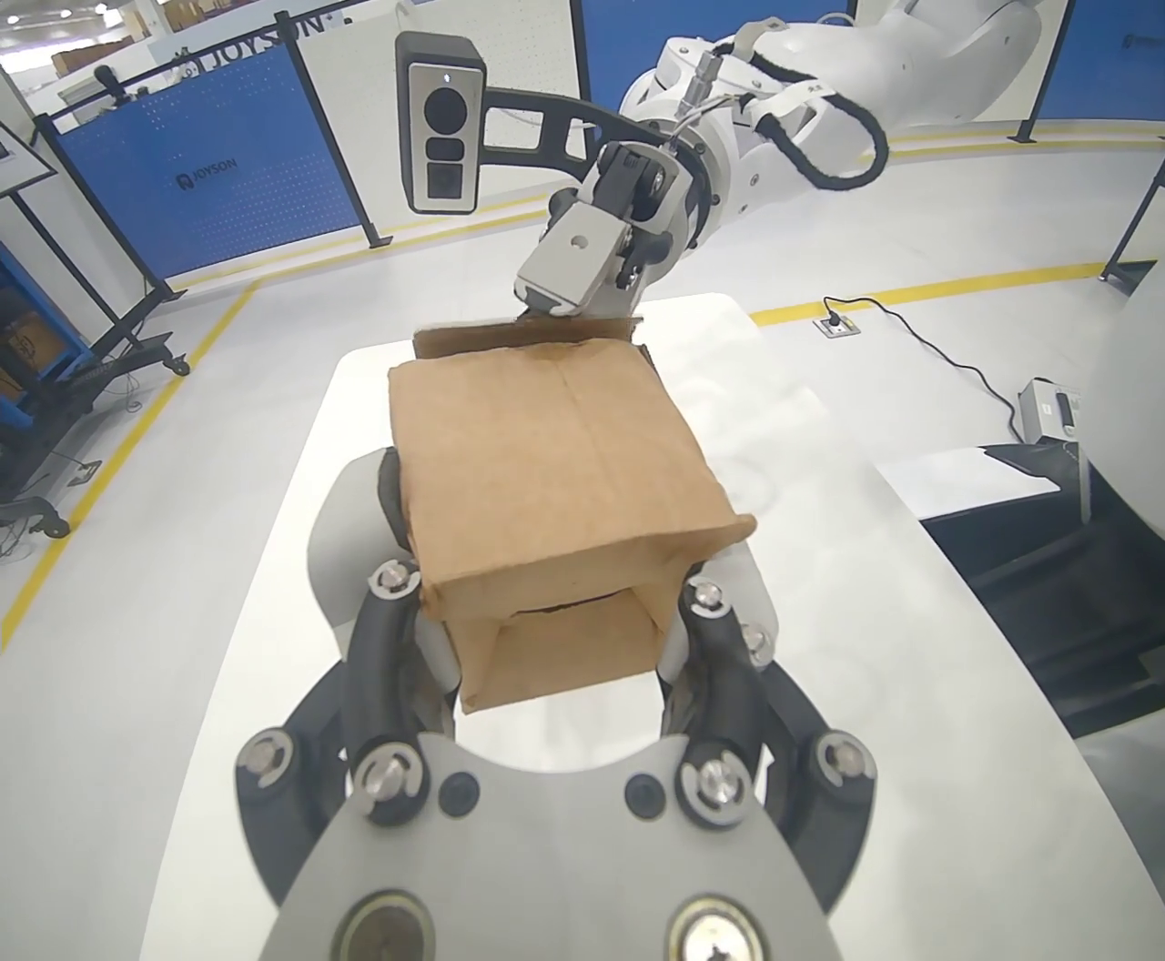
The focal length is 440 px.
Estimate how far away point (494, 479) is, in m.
0.095
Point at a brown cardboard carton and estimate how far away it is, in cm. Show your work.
Location: (560, 495)
Edges: (408, 528), (708, 468)
Span in the image = √((708 − 408)² + (528 − 468)²) = 306 px
Physical span ≈ 6.8 cm
Distance = focal length × physical span / span in the image = 440 × 6.8 / 306 = 9.8 cm
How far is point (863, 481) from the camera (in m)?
0.394
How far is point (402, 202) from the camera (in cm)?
265.6
